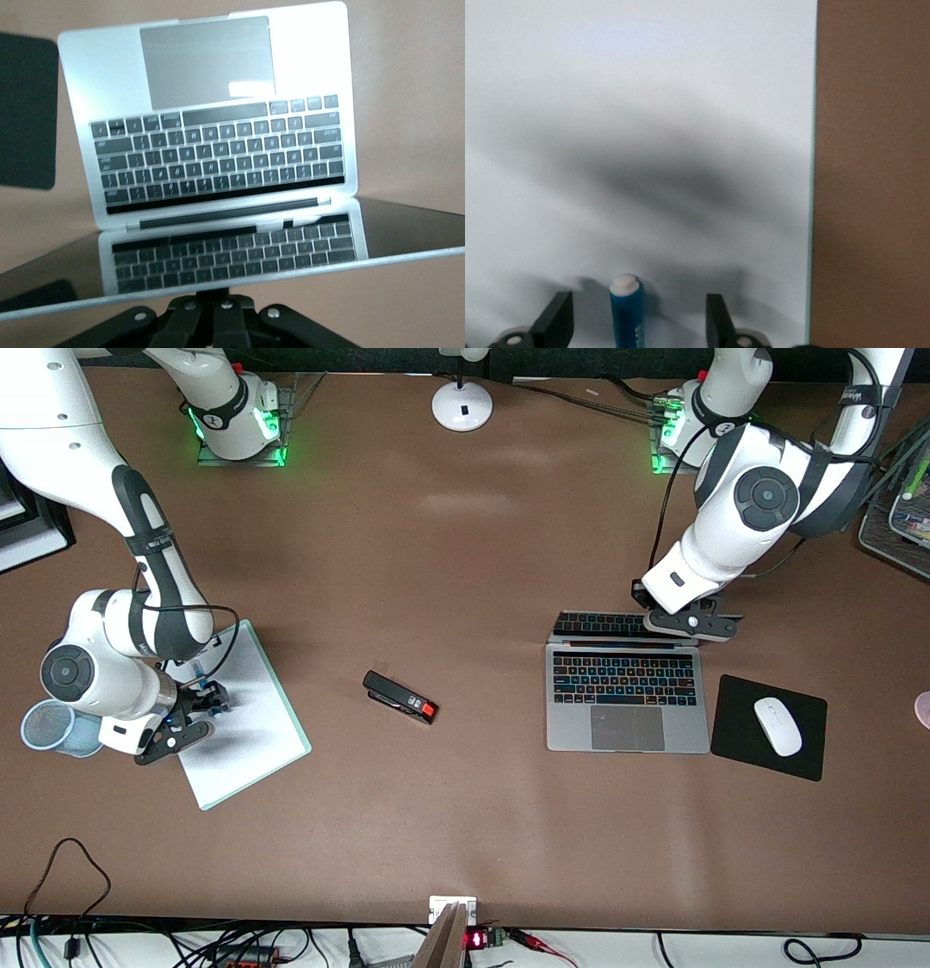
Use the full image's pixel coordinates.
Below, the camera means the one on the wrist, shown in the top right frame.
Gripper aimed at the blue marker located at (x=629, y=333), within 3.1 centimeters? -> yes
